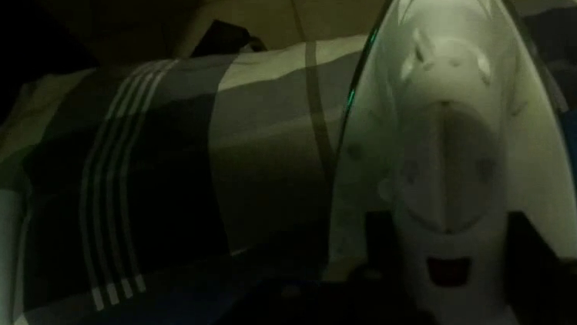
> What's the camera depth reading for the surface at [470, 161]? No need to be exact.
Depth: 14cm.
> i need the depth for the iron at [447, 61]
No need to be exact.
Roughly 15cm from the viewpoint.
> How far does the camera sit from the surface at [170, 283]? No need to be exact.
Maybe 37cm.
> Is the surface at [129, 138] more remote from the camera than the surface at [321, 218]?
yes
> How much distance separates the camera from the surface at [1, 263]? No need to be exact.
Depth: 44cm.
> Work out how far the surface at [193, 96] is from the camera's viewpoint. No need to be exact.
Looks like 46cm.
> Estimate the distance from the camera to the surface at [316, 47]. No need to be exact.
I'd say 47cm.
